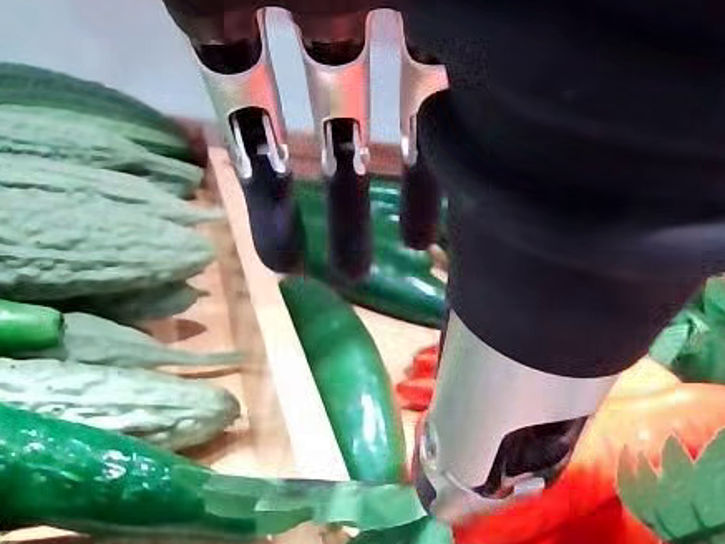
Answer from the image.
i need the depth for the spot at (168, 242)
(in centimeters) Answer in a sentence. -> In camera coordinates, the spot at (168, 242) has a depth of 24.0 centimetres.
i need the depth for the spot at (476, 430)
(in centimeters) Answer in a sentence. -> In camera coordinates, the spot at (476, 430) has a depth of 8.4 centimetres.
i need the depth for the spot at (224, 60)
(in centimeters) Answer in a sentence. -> In camera coordinates, the spot at (224, 60) has a depth of 12.5 centimetres.
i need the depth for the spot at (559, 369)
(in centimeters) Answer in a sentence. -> In camera coordinates, the spot at (559, 369) has a depth of 7.2 centimetres.
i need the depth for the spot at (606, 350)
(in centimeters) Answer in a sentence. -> In camera coordinates, the spot at (606, 350) has a depth of 6.9 centimetres.
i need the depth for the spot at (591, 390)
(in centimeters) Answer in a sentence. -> In camera coordinates, the spot at (591, 390) has a depth of 7.5 centimetres.
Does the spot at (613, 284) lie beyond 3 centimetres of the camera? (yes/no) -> Yes
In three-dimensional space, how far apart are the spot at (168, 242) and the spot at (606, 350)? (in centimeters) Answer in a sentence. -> The straight-line distance between the spot at (168, 242) and the spot at (606, 350) is 21.2 centimetres.
